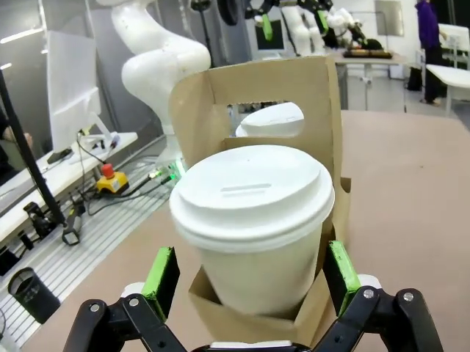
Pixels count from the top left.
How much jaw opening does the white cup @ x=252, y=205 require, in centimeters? 8.0 cm
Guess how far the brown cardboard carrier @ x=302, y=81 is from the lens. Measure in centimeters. 14.6 cm
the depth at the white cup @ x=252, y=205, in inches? 4.3 in
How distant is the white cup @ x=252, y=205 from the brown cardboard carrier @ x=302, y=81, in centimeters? 8.5 cm
